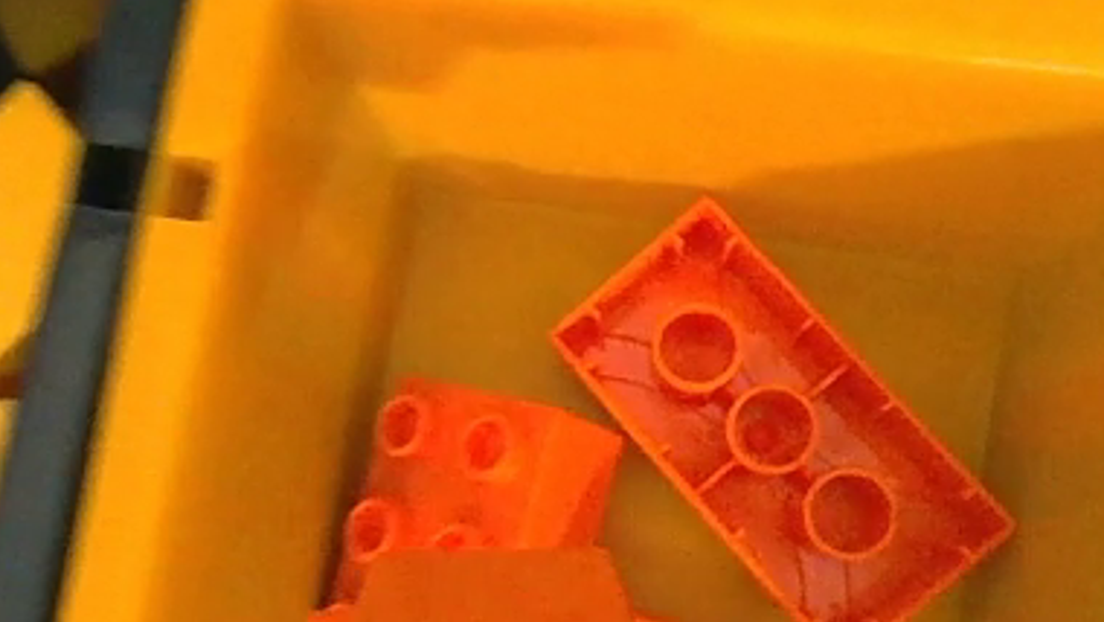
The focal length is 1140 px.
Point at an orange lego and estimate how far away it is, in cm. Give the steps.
Pixel: (843, 507)
Opposite edges: (625, 272), (931, 598)
Apparent span = √((931 - 625)² + (598 - 272)²) = 447 px
Physical span ≈ 6.3 cm
Depth = focal length × physical span / apparent span = 1140 × 6.3 / 447 = 16.1 cm
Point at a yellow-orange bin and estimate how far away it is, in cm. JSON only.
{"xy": [1076, 210], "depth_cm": 13.8}
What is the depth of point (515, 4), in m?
0.119
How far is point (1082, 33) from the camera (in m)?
0.110
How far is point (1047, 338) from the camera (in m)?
0.156
